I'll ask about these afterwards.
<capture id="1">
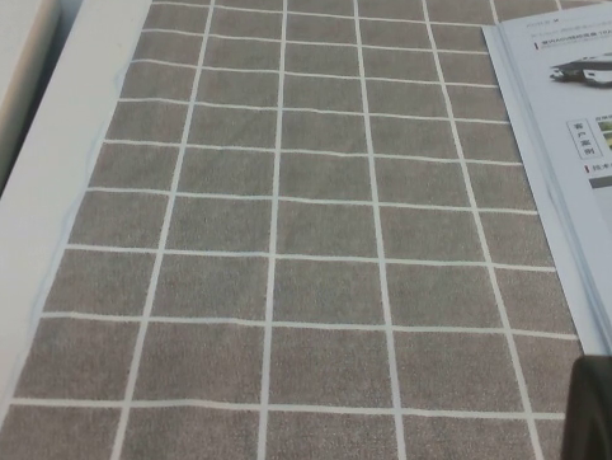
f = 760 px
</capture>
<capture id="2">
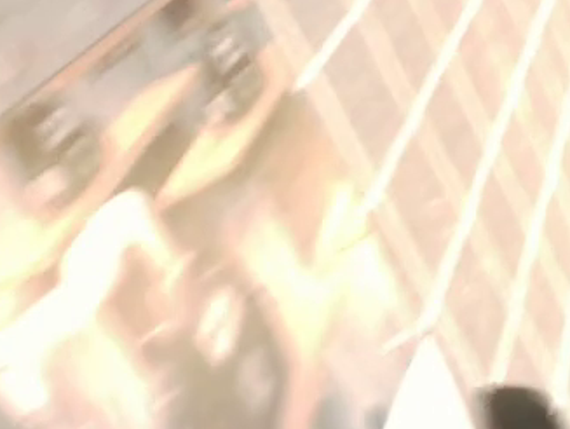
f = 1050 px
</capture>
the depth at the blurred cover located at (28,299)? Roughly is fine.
Around 8 inches
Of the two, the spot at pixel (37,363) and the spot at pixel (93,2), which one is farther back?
The spot at pixel (93,2)
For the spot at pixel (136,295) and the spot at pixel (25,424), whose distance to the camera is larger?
The spot at pixel (136,295)
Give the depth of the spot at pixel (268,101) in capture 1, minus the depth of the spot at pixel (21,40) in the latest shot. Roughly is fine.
9 inches
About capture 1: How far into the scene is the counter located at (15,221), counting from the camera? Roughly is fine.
Around 14 inches
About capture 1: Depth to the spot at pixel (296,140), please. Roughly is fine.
Around 16 inches
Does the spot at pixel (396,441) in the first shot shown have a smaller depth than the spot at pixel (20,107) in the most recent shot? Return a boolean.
False
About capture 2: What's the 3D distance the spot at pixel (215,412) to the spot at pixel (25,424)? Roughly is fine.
Around 2 inches
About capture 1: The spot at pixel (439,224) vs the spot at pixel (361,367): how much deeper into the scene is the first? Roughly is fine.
Around 3 inches
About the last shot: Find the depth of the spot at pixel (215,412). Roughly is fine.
Around 9 inches
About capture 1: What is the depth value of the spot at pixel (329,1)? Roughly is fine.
Around 21 inches
